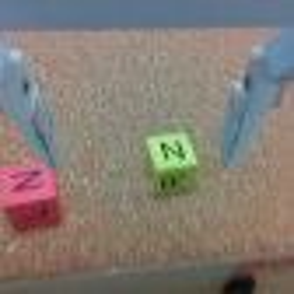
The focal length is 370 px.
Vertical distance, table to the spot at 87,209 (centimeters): 0.0
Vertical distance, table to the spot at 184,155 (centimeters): 3.5
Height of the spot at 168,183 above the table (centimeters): 1.6
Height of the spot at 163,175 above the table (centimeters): 2.7
